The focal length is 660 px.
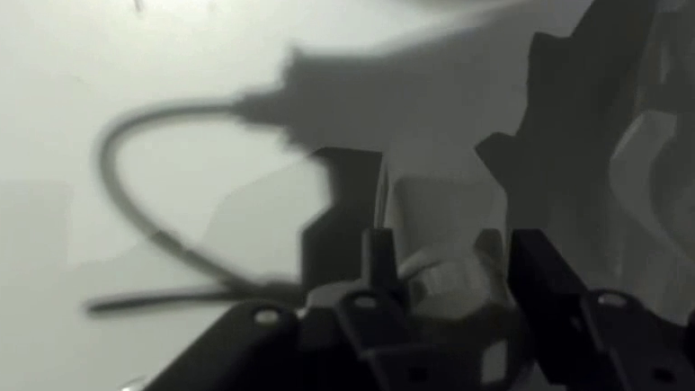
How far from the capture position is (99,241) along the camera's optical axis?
29.5cm

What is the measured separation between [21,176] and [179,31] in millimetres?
95

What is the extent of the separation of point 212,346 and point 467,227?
0.084 metres

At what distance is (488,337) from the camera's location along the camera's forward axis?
0.480 ft

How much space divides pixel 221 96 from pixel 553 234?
0.164 m

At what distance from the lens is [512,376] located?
148mm

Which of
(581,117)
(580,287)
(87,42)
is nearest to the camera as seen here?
(580,287)

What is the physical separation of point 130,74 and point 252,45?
5.3cm

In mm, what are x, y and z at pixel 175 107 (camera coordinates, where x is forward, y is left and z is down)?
(281, 74, -38)

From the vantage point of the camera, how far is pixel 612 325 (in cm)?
12.1

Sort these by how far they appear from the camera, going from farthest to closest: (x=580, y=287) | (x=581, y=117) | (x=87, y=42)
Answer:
(x=581, y=117)
(x=87, y=42)
(x=580, y=287)

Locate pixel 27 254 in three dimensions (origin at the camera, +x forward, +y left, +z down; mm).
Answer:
(295, 144, 27)

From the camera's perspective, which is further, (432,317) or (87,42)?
(87,42)

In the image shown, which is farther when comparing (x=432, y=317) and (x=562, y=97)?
(x=562, y=97)

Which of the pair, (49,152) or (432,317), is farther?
(49,152)

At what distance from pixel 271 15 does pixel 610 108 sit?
155 mm

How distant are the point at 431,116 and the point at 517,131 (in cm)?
4.0

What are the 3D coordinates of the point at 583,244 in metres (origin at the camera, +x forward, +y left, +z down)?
(0.312, -0.110, 0.023)

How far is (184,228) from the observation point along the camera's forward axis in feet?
0.973

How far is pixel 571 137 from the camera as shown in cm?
29.8

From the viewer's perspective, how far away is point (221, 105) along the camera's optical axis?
11.12 inches

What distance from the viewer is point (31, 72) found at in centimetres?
27.3

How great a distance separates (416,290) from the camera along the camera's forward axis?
0.154m
